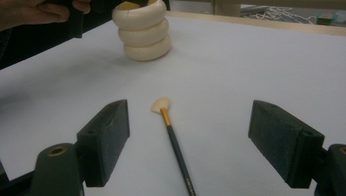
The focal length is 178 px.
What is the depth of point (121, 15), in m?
0.309
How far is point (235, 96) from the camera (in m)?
0.250
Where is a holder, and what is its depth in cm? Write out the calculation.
Pixel: (141, 31)
Edge pixels: (118, 34), (168, 27)
Size in the image = √((168 − 118)² + (34 − 27)²) = 50 px
Real size ≈ 9.7 cm
Depth = focal length × real size ÷ size in the image = 178 × 9.7 ÷ 50 = 34.5 cm
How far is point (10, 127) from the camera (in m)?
0.274
